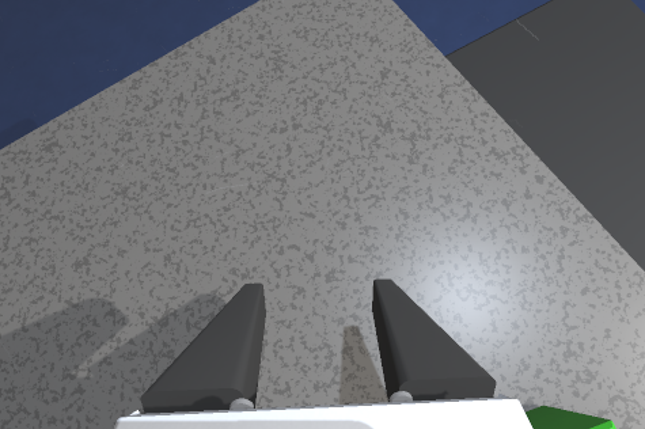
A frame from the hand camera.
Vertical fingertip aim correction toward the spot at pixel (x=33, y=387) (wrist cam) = down
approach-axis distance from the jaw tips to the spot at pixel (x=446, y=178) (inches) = 3.1
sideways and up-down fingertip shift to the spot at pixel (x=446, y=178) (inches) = 2.5 to the right, 0.3 up
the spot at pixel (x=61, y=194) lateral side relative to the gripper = left
